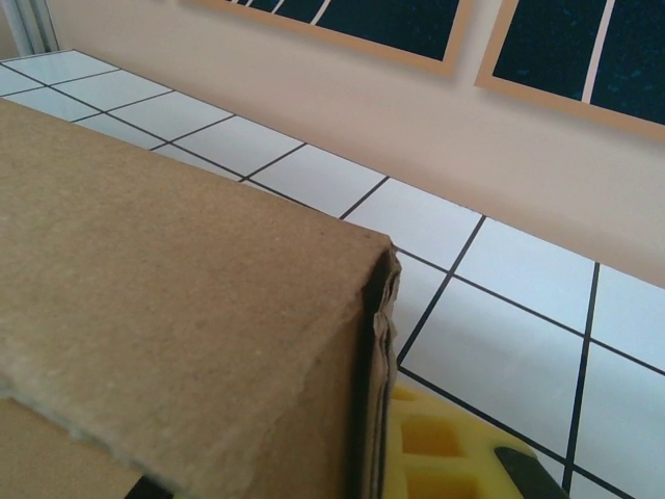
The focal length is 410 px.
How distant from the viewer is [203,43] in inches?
18.16

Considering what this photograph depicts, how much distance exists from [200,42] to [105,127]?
0.146 m

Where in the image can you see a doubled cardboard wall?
(177, 270)

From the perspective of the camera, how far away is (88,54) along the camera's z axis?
0.566 meters

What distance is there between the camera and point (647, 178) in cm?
30.9

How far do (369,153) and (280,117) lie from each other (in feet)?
0.370

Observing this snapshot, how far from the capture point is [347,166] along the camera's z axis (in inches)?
16.29

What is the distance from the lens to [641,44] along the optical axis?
27.4 centimetres

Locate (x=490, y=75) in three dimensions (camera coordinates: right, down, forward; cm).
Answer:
(12.9, -14.4, 33.0)

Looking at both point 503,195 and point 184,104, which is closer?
point 503,195

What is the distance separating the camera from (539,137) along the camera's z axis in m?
0.334

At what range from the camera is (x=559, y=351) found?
10.44 inches

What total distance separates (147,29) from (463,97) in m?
0.392

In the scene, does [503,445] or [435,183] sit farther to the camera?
[435,183]

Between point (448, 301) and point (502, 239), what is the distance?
4.02 inches

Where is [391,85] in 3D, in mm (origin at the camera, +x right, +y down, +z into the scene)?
(54, -154, 376)

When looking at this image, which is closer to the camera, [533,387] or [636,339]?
[533,387]

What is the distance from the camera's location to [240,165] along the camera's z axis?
391 millimetres
